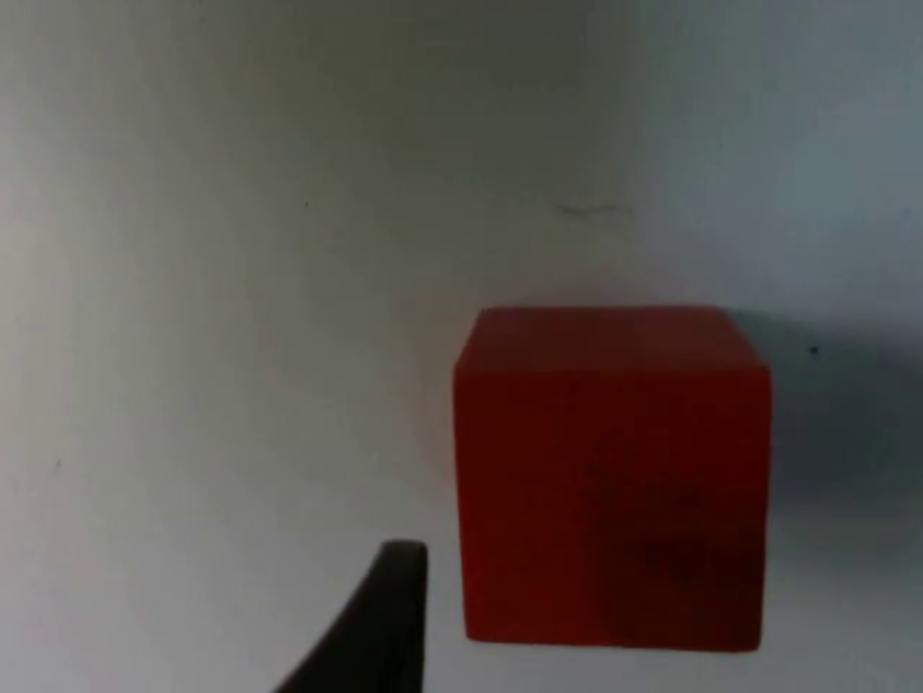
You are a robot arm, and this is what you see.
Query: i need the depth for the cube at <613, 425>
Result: 139 millimetres
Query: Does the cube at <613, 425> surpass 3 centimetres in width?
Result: yes
